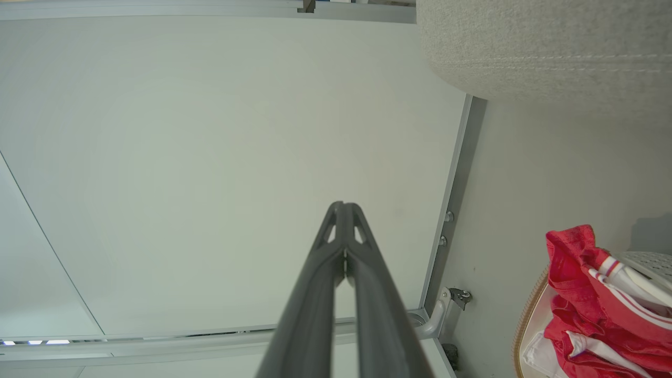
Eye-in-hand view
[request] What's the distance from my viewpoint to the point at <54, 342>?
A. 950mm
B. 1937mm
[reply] A
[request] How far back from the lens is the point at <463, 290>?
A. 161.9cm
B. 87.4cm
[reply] B
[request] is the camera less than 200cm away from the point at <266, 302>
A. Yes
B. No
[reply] A
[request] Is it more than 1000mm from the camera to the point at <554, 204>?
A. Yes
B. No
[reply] B
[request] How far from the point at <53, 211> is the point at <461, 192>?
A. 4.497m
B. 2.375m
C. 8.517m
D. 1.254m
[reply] D
